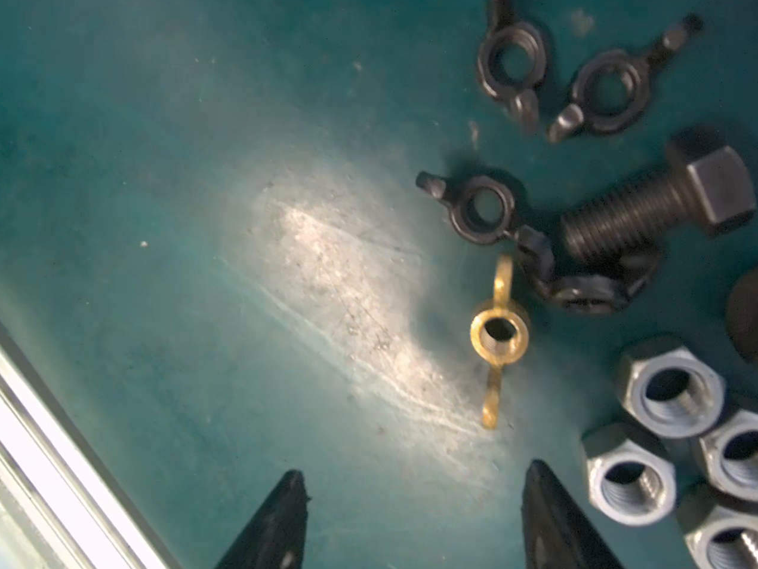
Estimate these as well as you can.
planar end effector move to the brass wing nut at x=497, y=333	right 3 cm, up 1 cm
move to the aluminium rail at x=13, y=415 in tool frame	left 19 cm, down 6 cm, forward 8 cm
